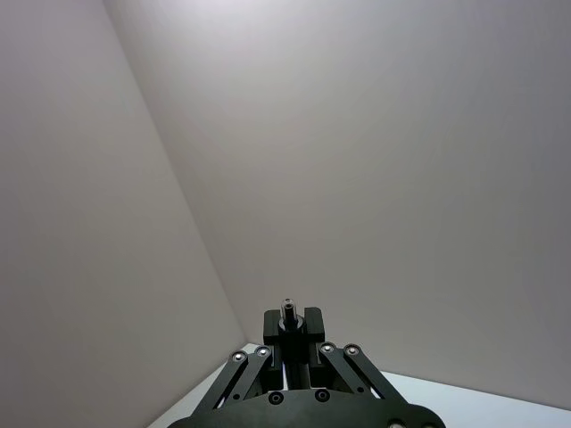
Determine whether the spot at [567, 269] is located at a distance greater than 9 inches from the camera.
Yes.

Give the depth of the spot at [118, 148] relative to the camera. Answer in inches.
33.1

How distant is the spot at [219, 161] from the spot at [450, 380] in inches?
25.3

